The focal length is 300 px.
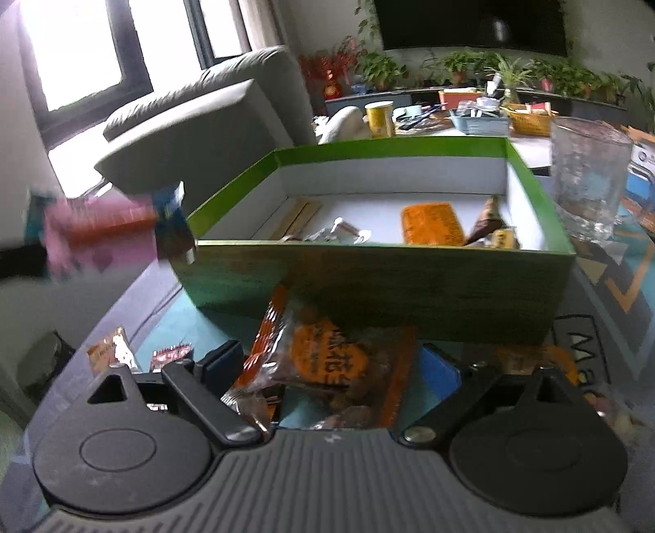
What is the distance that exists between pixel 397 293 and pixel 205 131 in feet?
1.772

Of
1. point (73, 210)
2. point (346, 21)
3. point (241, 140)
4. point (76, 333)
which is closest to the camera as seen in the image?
point (73, 210)

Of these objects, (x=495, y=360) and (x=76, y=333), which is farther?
(x=76, y=333)

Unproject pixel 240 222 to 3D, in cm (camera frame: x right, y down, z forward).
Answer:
(-9.4, -5.2, 30.4)

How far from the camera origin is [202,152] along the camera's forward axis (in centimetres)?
57.9

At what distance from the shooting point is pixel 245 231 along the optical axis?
0.311 m

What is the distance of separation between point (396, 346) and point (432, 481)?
12.5 cm

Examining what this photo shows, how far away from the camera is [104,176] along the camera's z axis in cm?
64.9

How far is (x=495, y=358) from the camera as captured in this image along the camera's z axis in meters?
0.153

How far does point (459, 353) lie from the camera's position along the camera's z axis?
164 millimetres

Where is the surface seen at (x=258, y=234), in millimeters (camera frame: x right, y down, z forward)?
(-79, -41, 321)

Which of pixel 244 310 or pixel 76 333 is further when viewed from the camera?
pixel 76 333

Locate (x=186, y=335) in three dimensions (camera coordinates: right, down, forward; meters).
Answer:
(-0.117, 0.051, 0.224)

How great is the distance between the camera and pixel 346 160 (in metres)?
0.330

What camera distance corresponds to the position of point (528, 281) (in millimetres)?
125

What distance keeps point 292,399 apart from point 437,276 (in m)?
0.105

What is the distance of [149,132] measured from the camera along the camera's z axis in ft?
1.714

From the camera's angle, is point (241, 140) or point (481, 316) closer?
point (481, 316)

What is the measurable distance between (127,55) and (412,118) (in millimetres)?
1336

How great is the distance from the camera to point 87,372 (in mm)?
205

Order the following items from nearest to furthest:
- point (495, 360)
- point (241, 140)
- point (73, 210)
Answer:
1. point (73, 210)
2. point (495, 360)
3. point (241, 140)

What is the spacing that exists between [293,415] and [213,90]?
2.098 ft

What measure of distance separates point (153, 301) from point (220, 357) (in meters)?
0.220
